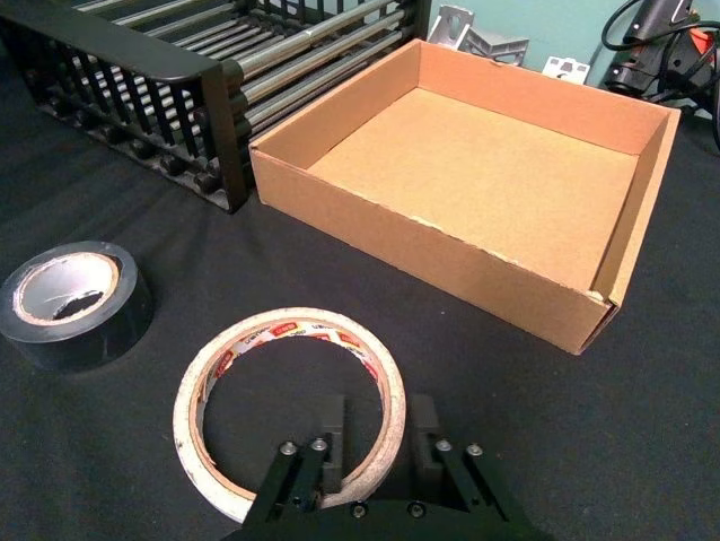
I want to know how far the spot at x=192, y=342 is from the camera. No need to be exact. 21 centimetres.
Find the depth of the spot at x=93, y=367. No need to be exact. 20 centimetres.
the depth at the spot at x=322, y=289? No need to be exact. 23 centimetres.
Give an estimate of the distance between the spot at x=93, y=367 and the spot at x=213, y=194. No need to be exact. 12 centimetres.
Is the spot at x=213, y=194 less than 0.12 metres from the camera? No.
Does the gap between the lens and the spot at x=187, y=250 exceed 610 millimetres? No.
